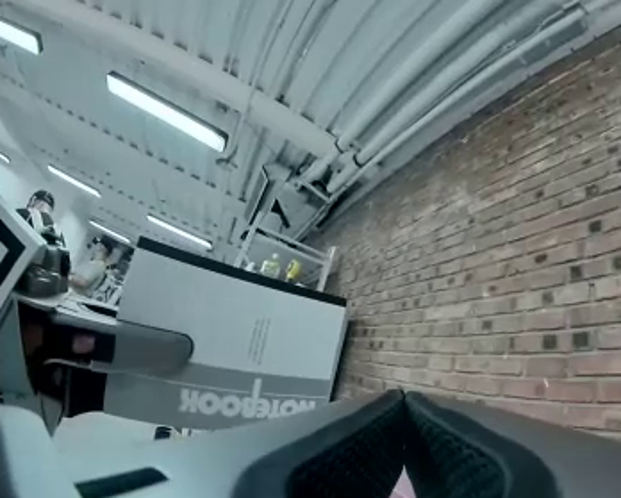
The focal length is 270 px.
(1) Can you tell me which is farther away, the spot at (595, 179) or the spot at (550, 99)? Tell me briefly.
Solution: The spot at (550, 99), it's more distant.
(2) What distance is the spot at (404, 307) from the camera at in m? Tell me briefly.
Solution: 1.072 m or so.
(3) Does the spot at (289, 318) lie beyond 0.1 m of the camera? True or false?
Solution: true
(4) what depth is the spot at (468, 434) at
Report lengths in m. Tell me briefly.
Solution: Roughly 0.061 m.
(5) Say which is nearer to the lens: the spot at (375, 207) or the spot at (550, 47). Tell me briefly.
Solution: It's the spot at (550, 47).
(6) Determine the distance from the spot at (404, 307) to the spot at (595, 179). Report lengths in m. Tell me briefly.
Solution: Approximately 0.854 m.
